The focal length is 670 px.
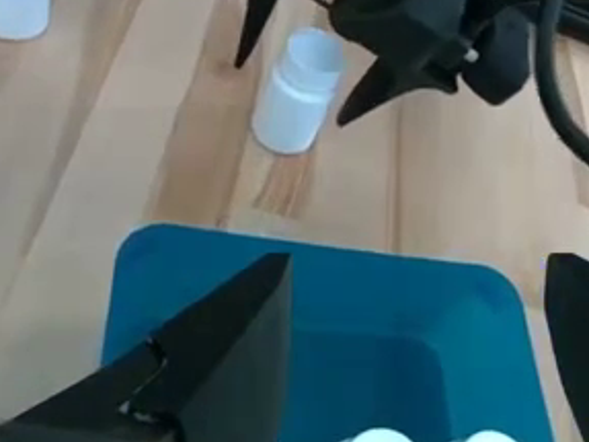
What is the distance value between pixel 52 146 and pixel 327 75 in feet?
0.488

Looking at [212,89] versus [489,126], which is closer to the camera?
[212,89]

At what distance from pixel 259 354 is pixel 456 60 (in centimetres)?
27.9

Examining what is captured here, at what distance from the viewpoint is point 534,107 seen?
1.673ft

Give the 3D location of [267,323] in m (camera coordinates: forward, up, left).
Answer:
(0.085, -0.013, 0.003)

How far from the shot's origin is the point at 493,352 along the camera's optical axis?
0.326 m

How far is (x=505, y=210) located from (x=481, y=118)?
0.082 meters

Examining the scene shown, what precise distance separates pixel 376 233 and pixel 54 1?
0.242m

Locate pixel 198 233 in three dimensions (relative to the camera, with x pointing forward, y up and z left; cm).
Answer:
(28.3, -0.5, 3.9)

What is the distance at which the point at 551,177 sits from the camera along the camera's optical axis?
470mm

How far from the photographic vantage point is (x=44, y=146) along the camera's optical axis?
1.181 ft

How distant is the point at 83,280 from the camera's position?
328 mm

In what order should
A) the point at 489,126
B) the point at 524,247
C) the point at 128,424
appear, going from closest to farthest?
the point at 128,424, the point at 524,247, the point at 489,126

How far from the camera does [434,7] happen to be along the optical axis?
271 millimetres

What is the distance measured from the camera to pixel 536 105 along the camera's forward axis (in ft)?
1.676

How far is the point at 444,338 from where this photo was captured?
359mm

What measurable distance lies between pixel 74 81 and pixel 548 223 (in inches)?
12.37

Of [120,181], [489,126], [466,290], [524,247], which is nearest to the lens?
[466,290]

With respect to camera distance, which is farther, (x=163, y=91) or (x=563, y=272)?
(x=163, y=91)

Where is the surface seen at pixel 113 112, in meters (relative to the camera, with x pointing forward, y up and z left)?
(0.386, 0.062, 0.100)

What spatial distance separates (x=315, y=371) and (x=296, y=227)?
8.4 cm

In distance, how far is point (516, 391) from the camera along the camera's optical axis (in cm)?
30.4

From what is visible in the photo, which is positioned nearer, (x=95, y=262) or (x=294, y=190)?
(x=95, y=262)
